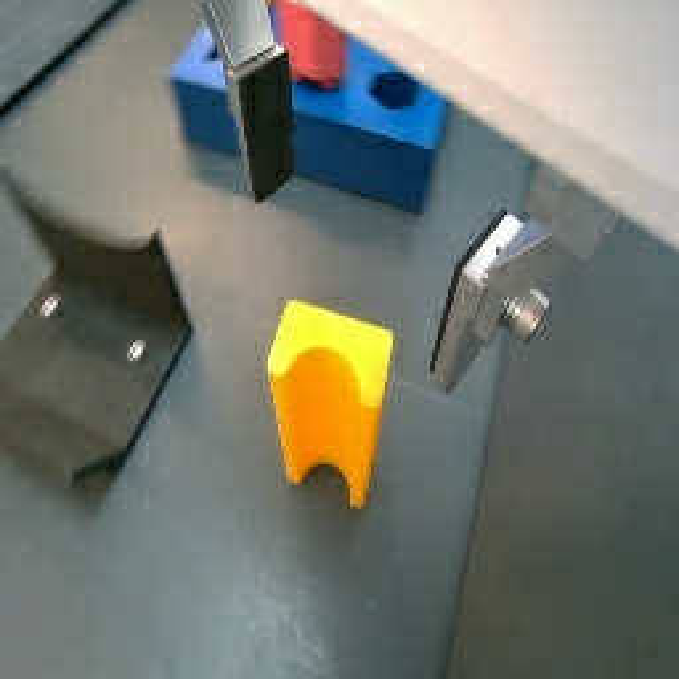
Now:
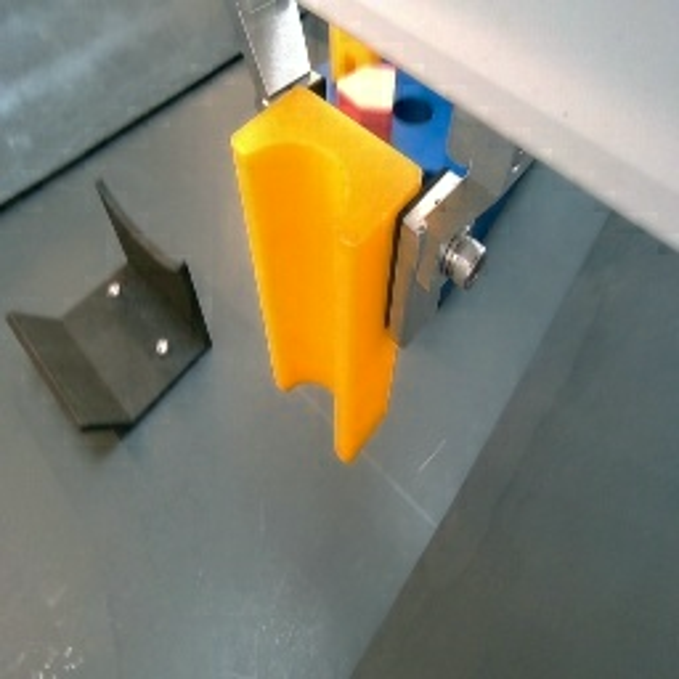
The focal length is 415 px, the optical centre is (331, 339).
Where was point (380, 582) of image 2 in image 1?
[452, 494]
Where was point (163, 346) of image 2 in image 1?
[136, 348]
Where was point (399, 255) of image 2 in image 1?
moved
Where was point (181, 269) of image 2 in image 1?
[150, 244]
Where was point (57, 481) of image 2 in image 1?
[46, 557]
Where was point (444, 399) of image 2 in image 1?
hidden
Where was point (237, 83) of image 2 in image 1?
[124, 35]
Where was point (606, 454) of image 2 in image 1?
[649, 276]
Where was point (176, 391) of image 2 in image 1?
[166, 393]
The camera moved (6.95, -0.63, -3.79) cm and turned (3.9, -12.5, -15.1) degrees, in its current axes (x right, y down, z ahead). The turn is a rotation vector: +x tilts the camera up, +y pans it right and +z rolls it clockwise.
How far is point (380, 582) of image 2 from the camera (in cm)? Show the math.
Same point in image 1: (452, 494)
Lens distortion: small, but non-square pixels can throw off triangulation
Estimated depth ≈ 25.9 cm
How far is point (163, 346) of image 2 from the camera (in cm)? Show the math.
Same point in image 1: (136, 348)
Lens distortion: small
With the camera's turn undone = (136, 348) rotated by (-3.9, 12.5, 15.1) degrees = (237, 338)
Shift in x = 237 - 163 = 74 px
Pixels from centre = 237 - 331 = -94 px
Depth = (focal length * move right - pixels from centre * move ahead) / shift = (415 * 6.95 - (-94) * (-3.79)) / 74 = (2884.25 - 356.26) / 74 = 2527.99 / 74 = 34.2 cm
